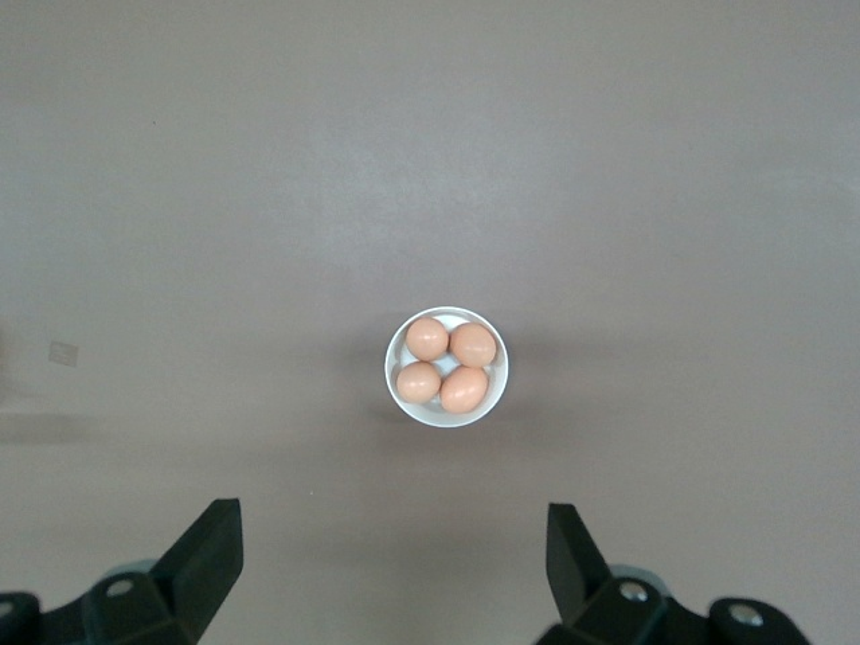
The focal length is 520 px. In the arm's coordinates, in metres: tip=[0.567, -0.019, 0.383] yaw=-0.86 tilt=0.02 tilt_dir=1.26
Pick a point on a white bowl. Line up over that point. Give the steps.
White bowl: pixel (452, 316)
Where the gripper would land: (422, 351)
Offset right in the picture ≈ 0.030 m
Offset up in the picture ≈ 0.030 m
Picture right, in the arm's axes = (cos(yaw), sin(yaw)) = (cos(-0.86), sin(-0.86)) = (0.652, -0.758)
Picture up, in the arm's axes = (-sin(yaw), cos(yaw)) = (0.758, 0.652)
Move = offset right * picture right + offset up * picture up = 0.030 * (0.652, -0.758) + 0.030 * (0.758, 0.652) = (0.042, -0.003) m
Target = tip + move = (0.567, -0.019) + (0.042, -0.003) = (0.609, -0.022) m
Distance to move = sqrt(0.042^2 + (-0.003)^2) = 0.042 m
Lined up to begin with (within 0.02 m)? 0.042 >= 0.02, so no
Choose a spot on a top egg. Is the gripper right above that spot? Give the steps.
Top egg: pixel (425, 335)
Where the gripper would land: (422, 351)
Offset right in the picture ≈ 0.003 m
Offset up in the picture ≈ 0.016 m
Picture right, in the arm's axes = (cos(yaw), sin(yaw)) = (cos(-0.86), sin(-0.86)) = (0.652, -0.758)
Picture up, in the arm's axes = (-sin(yaw), cos(yaw)) = (0.758, 0.652)
Move = offset right * picture right + offset up * picture up = 0.003 * (0.652, -0.758) + 0.016 * (0.758, 0.652) = (0.014, 0.008) m
Target = tip + move = (0.567, -0.019) + (0.014, 0.008) = (0.581, -0.011) m
Distance to move = sqrt(0.014^2 + 0.008^2) = 0.016 m
Lined up (within 0.02 m)? 0.016 < 0.02, so yes
